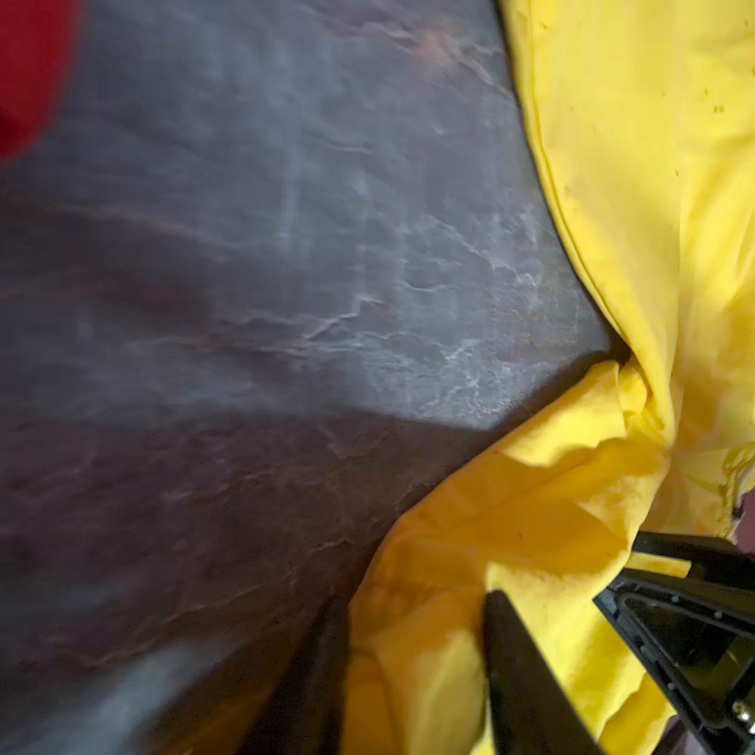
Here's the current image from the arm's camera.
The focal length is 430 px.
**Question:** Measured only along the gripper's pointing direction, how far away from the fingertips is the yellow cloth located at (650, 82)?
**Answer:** That'd be 163 mm.

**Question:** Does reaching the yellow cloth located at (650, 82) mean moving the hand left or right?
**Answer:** The answer is right.

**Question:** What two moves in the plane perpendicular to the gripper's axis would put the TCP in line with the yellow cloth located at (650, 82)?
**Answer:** It's 108 mm to the right and 112 mm up in the gripper's frame.

